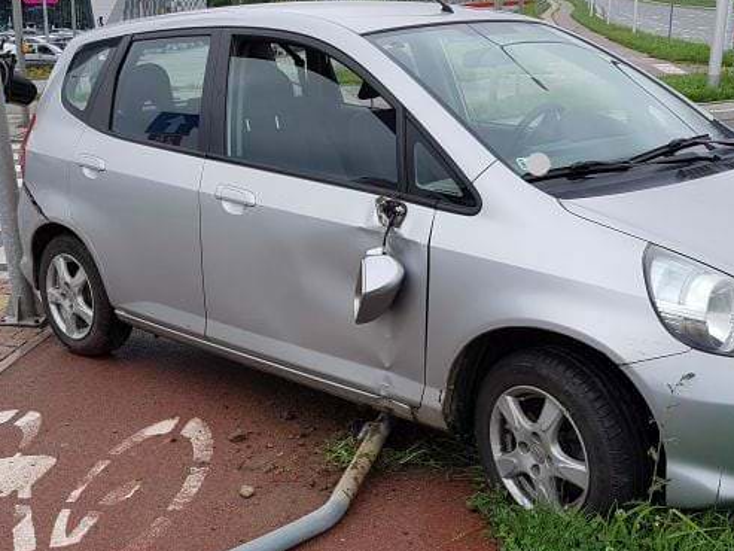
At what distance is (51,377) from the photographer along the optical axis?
18.1ft

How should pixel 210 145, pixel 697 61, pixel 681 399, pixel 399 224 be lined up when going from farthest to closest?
pixel 697 61 → pixel 210 145 → pixel 399 224 → pixel 681 399

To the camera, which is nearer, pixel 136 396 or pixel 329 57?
pixel 329 57

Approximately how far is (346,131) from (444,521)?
1.51 metres

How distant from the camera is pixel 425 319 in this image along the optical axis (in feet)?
12.7

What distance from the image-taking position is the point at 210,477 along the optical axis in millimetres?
4295

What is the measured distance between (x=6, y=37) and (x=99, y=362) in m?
49.6

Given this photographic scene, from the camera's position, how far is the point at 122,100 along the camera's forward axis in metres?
5.24

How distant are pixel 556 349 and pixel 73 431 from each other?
2.31 m

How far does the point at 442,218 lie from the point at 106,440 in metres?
1.87

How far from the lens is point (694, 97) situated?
19.9 meters

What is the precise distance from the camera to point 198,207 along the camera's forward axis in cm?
462

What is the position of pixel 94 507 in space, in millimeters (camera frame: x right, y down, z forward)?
(-1024, 872, 4039)

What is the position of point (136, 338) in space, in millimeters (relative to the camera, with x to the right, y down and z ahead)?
(-1310, 359, 6138)

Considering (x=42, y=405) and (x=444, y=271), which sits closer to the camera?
(x=444, y=271)

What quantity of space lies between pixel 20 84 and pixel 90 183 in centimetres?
109

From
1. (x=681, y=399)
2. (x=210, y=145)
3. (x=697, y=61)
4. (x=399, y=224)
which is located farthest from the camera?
(x=697, y=61)

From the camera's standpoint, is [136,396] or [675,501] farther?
[136,396]

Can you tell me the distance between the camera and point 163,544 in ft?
12.3

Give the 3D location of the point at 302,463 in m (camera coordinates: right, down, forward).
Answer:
(-0.26, 0.76, 4.38)

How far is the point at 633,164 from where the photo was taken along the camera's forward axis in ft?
13.4

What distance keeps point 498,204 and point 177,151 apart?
1705 millimetres

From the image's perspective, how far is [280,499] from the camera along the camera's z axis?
4.08m
